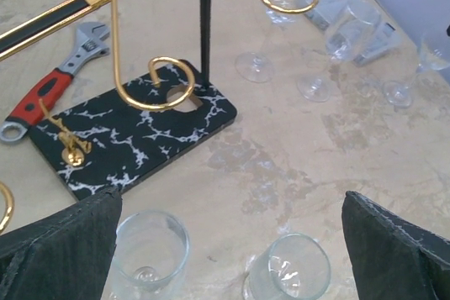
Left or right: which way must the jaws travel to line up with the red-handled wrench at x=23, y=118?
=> left
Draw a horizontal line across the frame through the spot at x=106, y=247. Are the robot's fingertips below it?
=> no
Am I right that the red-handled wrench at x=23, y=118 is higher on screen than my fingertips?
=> yes
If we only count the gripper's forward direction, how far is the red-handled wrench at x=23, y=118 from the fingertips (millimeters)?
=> 250
